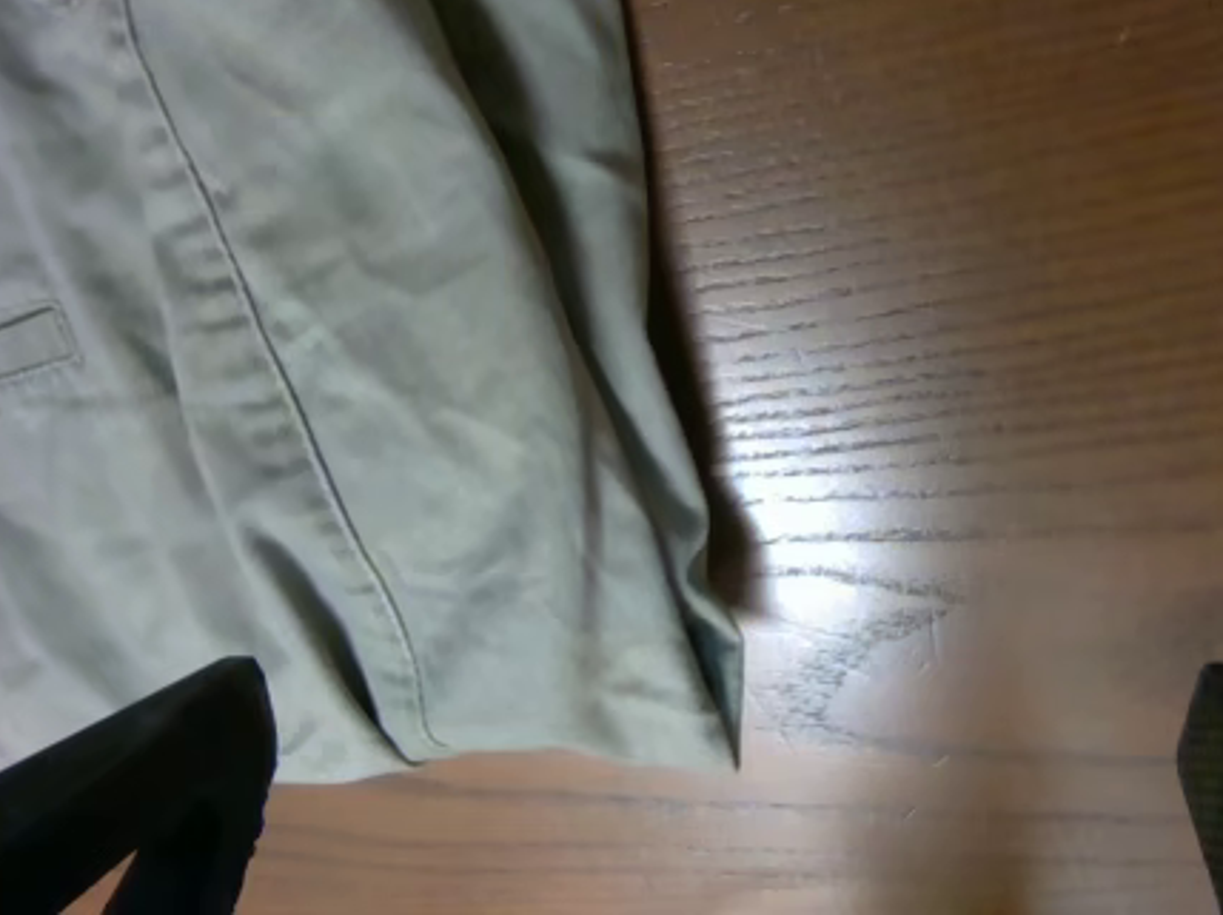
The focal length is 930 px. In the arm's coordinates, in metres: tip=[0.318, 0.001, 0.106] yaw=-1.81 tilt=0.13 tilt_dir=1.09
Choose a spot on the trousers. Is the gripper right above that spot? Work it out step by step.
Trousers: pixel (235, 269)
Going straight down, the gripper lands at: (797, 348)
Error right in the picture: about -0.124 m
Error up in the picture: about 0.017 m
Picture right, in the arm's axes = (cos(yaw), sin(yaw)) = (cos(-1.81), sin(-1.81)) = (-0.237, -0.972)
Picture up, in the arm's axes = (-sin(yaw), cos(yaw)) = (0.972, -0.237)
Move = error right * picture right + error up * picture up = -0.124 * (-0.237, -0.972) + 0.017 * (0.972, -0.237) = (0.046, 0.116) m
Target = tip + move = (0.318, 0.001) + (0.046, 0.116) = (0.364, 0.117) m
Distance to move = sqrt(0.046^2 + 0.116^2) = 0.125 m
Lined up (within 0.02 m)? 0.125 >= 0.02, so no
